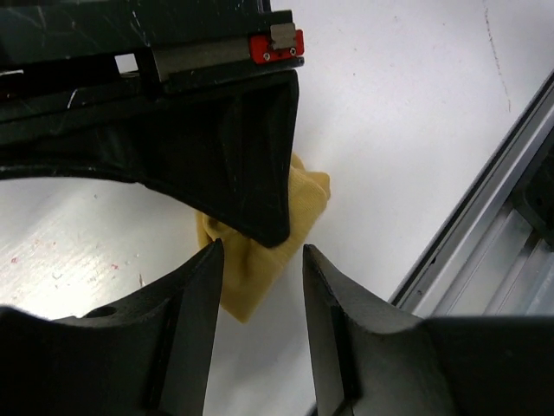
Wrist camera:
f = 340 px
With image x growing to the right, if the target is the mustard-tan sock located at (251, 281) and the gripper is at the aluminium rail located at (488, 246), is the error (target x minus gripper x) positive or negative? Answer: negative
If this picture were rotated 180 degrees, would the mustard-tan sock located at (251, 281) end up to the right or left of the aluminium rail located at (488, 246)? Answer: right
